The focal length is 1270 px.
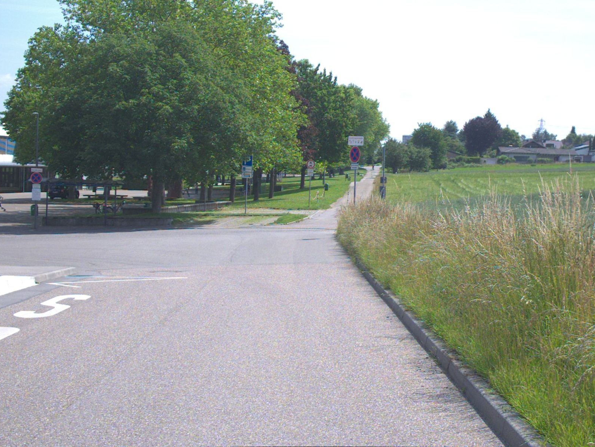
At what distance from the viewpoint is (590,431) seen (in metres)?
6.88

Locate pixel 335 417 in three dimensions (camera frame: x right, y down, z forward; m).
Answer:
(0.27, 1.35, 8.93)

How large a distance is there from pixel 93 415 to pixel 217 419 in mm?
878

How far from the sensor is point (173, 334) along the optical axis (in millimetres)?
14341

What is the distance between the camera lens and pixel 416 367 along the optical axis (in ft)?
37.9

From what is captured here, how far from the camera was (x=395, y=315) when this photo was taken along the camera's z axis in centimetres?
1676

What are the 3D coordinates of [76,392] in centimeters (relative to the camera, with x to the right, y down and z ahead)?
(-172, 130, 996)

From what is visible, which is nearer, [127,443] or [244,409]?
[127,443]

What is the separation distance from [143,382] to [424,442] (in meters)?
3.28

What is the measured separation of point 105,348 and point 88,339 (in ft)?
2.73

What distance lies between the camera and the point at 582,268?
8744 millimetres

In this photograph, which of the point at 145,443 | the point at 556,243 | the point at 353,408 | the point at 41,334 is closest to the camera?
the point at 145,443

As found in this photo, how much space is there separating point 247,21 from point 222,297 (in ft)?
198

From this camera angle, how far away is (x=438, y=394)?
9977 millimetres

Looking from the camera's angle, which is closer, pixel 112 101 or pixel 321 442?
pixel 321 442

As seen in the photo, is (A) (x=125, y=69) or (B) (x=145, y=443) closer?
(B) (x=145, y=443)

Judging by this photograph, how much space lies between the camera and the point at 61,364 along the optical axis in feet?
38.1

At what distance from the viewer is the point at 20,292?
777 inches

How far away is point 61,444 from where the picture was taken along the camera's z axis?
26.1 ft

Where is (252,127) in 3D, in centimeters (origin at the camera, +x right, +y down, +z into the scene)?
(-234, -494, 6656)

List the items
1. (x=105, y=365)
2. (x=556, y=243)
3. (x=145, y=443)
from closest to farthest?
(x=145, y=443), (x=556, y=243), (x=105, y=365)

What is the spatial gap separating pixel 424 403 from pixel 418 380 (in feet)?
4.01

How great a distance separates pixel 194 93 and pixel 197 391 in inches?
2265
